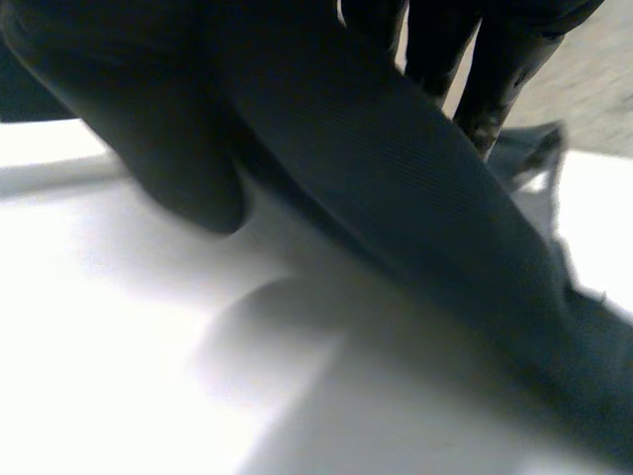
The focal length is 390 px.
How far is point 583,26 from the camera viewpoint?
1.704 feet

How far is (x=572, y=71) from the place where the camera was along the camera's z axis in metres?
0.54

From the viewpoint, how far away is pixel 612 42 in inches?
20.00

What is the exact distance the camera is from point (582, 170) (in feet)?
1.42

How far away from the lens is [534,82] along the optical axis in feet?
1.86

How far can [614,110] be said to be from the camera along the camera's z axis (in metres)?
0.53

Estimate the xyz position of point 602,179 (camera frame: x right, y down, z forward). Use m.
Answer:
(0.299, -0.056, 0.398)

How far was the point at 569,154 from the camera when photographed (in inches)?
20.95

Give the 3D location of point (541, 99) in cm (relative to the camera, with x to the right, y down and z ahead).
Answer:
(33.7, -19.9, 57.0)

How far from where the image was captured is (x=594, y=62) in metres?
0.52

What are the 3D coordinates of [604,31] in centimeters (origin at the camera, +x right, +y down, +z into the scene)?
(38.4, -26.7, 50.9)

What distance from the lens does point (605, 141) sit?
545mm
